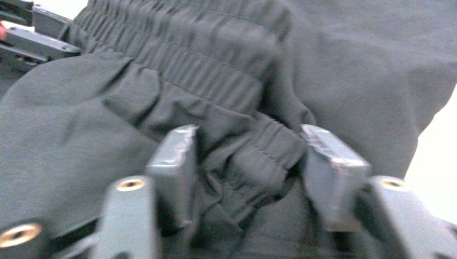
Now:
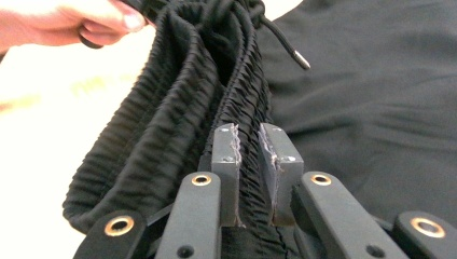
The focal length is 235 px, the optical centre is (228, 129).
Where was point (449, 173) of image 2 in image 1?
hidden
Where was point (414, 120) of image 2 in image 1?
[293, 93]
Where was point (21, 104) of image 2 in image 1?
out of view
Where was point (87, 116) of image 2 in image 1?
out of view
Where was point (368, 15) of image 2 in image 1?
out of view
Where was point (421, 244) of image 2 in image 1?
on the gripper
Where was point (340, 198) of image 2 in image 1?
on the gripper
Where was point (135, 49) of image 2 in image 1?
out of view
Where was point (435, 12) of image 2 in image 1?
out of view
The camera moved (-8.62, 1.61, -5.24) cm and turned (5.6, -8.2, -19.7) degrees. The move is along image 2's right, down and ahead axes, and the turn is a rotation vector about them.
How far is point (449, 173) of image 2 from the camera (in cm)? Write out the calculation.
In image 1: hidden, so can't triangulate
Estimated depth ≈ 15.4 cm
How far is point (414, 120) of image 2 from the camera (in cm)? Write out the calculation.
In image 1: (293, 93)
Lens distortion: small
Corrected for the turn = (293, 93) rotated by (-5.6, 8.2, 19.7) degrees = (335, 146)
Parallax in x = 335 - 414 = -79 px
Pixels from centre = 335 - 228 = 107 px
Depth = (focal length * move right - pixels from centre * move ahead) / parallax = (235 * (-8.62) - 107 * (-5.24)) / (-79) = (-2025.7 - (-560.68)) / (-79) = -1465.02 / (-79) = 18.5 cm
